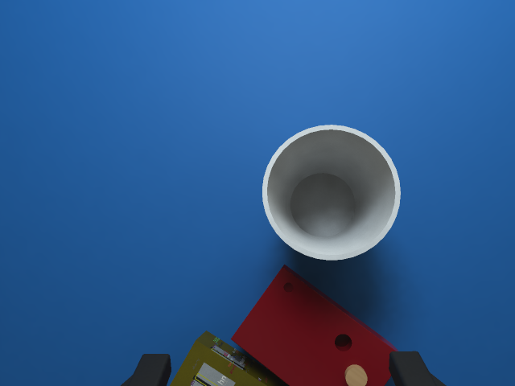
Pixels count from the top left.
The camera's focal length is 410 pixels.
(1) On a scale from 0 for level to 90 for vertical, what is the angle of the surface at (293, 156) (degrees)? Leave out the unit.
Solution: 82
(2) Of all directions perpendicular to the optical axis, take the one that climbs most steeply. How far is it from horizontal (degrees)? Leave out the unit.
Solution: 9
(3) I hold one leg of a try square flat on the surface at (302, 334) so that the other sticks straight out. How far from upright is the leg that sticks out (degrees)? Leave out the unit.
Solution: 0
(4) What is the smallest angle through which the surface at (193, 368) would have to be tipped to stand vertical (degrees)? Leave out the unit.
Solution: 90
